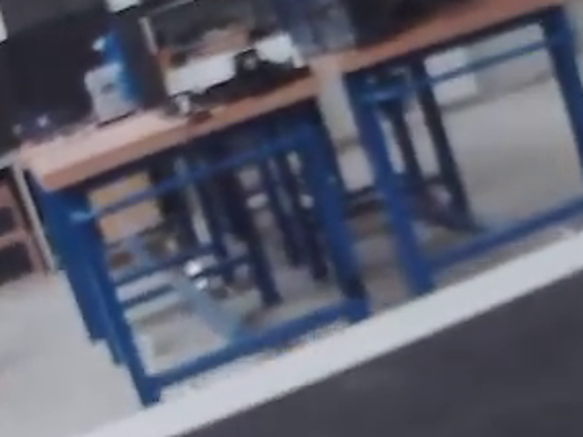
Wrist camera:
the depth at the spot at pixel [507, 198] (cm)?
511.6 cm.
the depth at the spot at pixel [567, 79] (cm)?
374.5 cm.
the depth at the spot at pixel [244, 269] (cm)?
553.4 cm.
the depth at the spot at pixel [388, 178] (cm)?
361.4 cm.
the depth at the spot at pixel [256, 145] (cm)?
369.7 cm.
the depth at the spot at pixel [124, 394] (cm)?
444.7 cm.
